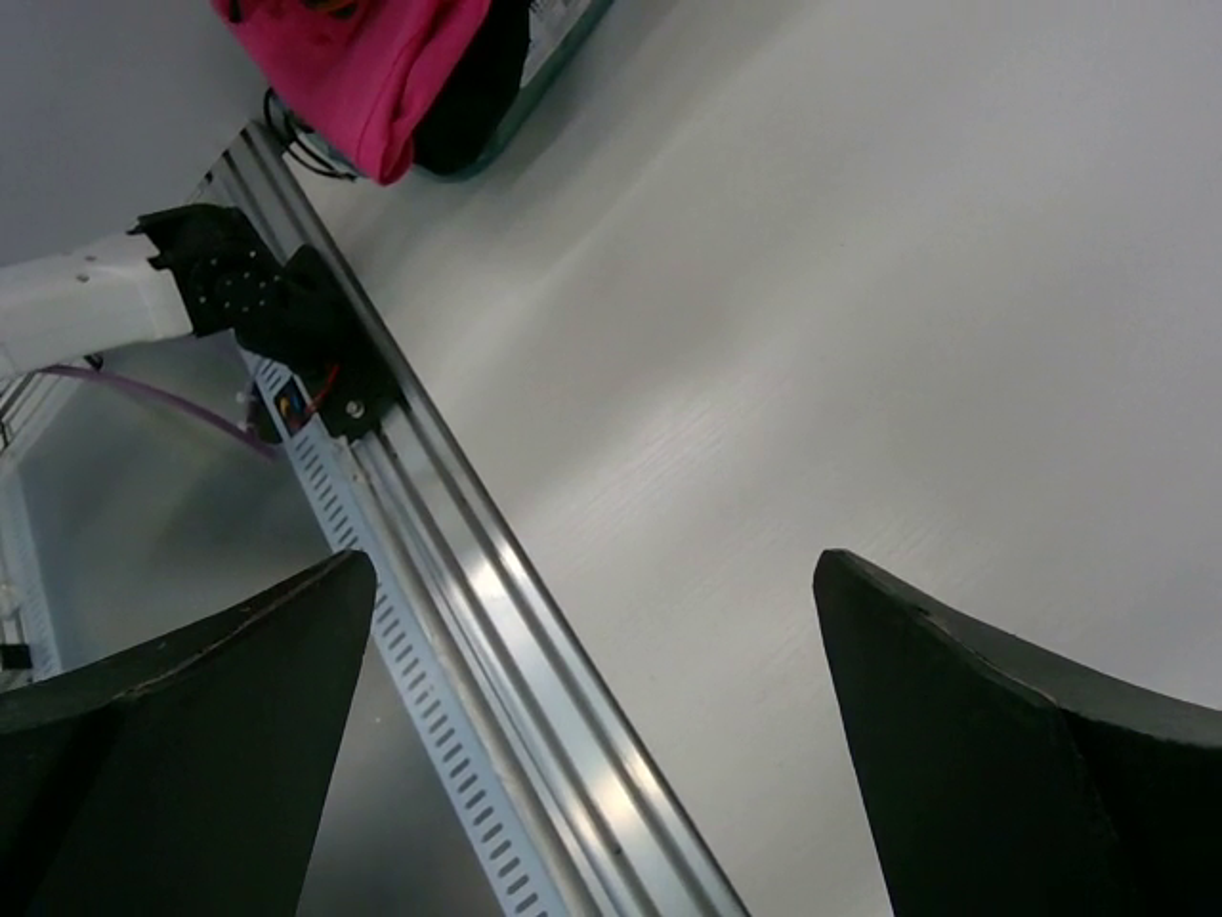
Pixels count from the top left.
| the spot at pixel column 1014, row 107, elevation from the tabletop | 0.0 cm |
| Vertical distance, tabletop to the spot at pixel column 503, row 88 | 8.9 cm |
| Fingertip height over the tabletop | 27.0 cm |
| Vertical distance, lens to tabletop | 40.0 cm |
